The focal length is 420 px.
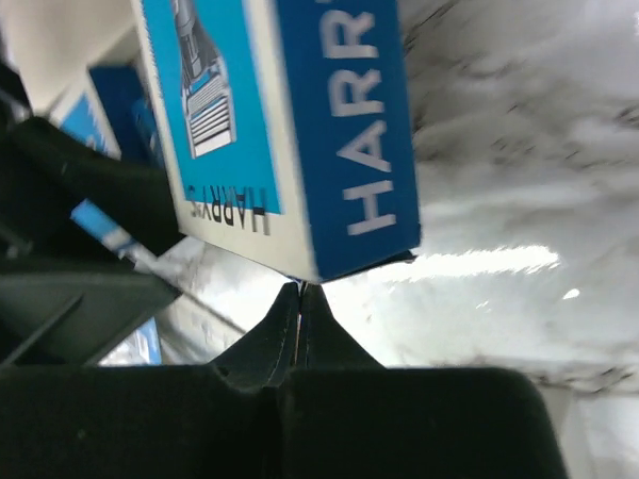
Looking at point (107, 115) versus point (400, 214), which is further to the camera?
point (107, 115)

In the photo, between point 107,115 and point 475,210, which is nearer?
point 475,210

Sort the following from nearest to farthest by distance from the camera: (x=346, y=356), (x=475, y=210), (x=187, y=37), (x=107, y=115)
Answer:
1. (x=346, y=356)
2. (x=187, y=37)
3. (x=475, y=210)
4. (x=107, y=115)

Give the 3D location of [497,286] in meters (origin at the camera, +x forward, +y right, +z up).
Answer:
(0.176, 0.076, -0.020)

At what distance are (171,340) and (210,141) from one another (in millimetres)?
312

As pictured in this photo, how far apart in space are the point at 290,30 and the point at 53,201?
194 millimetres

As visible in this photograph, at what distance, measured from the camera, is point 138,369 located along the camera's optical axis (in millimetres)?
35

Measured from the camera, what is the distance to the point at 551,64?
0.453ft

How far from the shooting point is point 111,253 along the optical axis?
0.247 metres

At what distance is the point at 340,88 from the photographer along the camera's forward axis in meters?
0.086

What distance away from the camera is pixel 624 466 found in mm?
167

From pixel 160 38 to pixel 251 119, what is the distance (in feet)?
0.247

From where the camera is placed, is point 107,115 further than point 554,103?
Yes

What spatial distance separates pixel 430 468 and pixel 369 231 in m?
0.065

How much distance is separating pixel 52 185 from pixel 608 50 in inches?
9.97

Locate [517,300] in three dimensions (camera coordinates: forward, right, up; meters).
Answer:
(0.173, 0.082, -0.026)

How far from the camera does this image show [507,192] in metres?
0.161

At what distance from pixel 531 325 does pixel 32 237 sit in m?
0.233

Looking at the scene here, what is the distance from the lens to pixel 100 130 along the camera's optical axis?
0.278 metres

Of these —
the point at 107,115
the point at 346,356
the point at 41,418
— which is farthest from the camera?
the point at 107,115

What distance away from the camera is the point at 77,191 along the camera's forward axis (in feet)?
0.741

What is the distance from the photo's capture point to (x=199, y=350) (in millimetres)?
367

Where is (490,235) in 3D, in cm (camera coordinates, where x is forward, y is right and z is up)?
(17.1, 7.0, 0.2)
